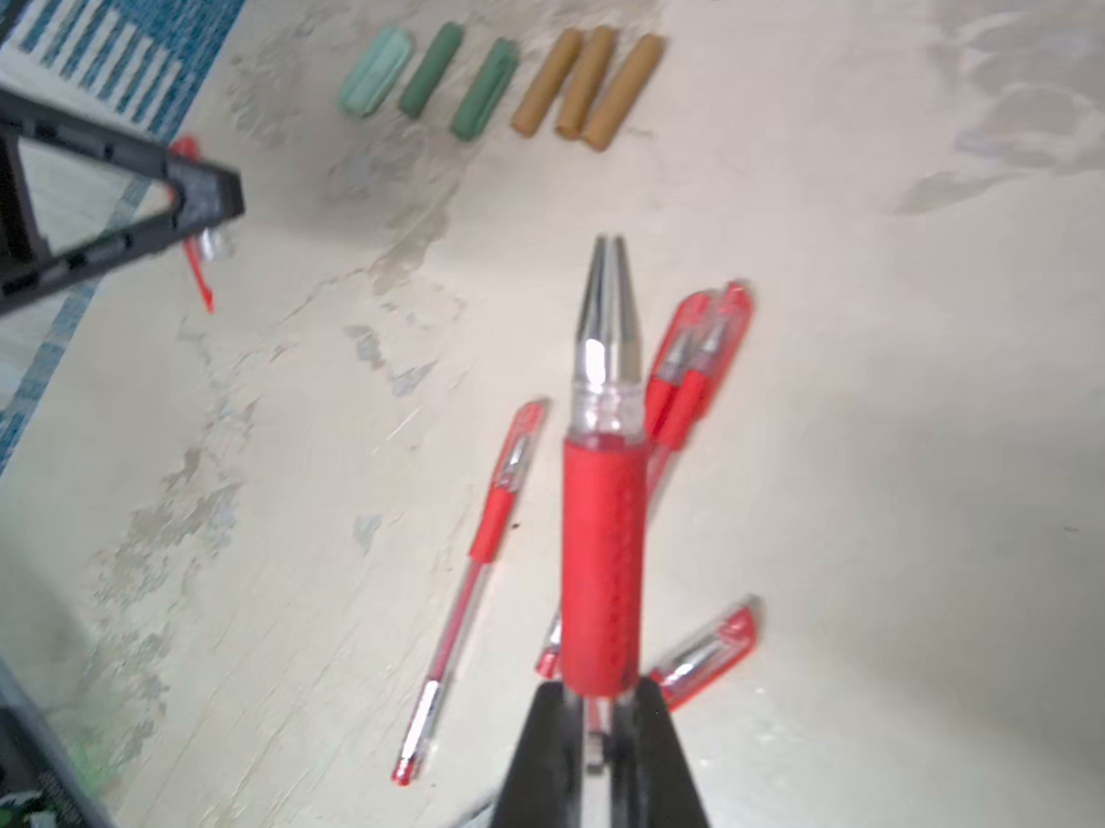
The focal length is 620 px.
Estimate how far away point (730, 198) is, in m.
0.264
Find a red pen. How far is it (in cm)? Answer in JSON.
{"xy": [523, 436], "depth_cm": 26.5}
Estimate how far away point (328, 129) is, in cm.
41.7
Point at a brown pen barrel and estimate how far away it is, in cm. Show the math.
Position in the image: (644, 56)
Edge pixels: (591, 145), (656, 35)
Size in pixels = √((656 - 591)² + (145 - 35)²) = 128 px
Physical size ≈ 6.0 cm
Distance = focal length × physical size / size in pixels = 620 × 6.0 / 128 = 29.1 cm
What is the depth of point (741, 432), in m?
0.232
